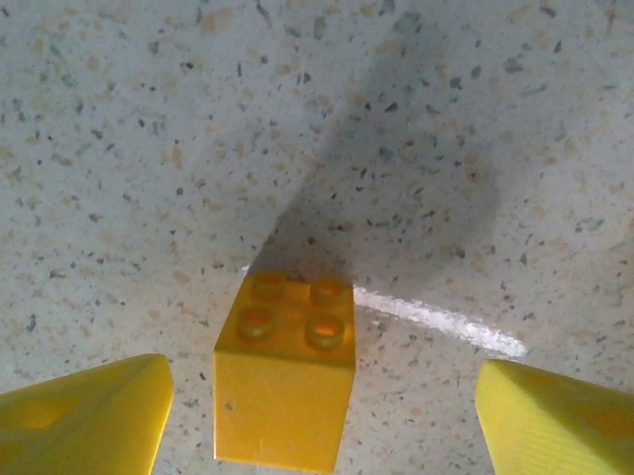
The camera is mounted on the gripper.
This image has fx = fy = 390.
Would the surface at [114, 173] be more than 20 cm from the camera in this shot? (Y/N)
N
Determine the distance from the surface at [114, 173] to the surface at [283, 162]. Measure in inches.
Straight line: 1.8 in.
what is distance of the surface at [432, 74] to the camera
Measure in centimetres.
The camera is 8.6 cm from the surface at [432, 74].
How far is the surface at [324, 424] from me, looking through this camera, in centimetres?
Somewhere near 9.1 cm.
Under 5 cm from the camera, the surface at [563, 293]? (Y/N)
N
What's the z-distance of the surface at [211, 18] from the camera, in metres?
I'd say 0.083 m.
